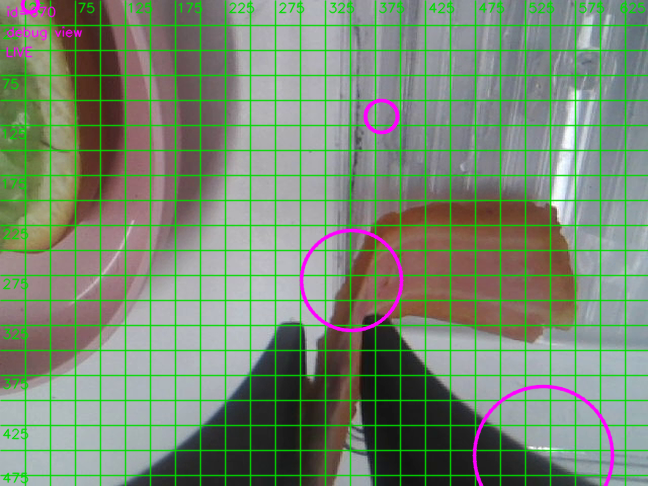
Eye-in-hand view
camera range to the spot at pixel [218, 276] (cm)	23.9
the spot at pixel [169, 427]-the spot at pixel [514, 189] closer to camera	spot at pixel [514, 189]
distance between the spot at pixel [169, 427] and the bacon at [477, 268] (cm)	15.7
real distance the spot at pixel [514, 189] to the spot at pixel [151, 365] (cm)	16.3
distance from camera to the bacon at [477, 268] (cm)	19.9
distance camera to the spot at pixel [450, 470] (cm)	6.5
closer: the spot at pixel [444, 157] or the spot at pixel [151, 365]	spot at pixel [444, 157]
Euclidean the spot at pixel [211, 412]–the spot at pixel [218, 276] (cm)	6.7
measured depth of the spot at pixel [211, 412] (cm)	26.7
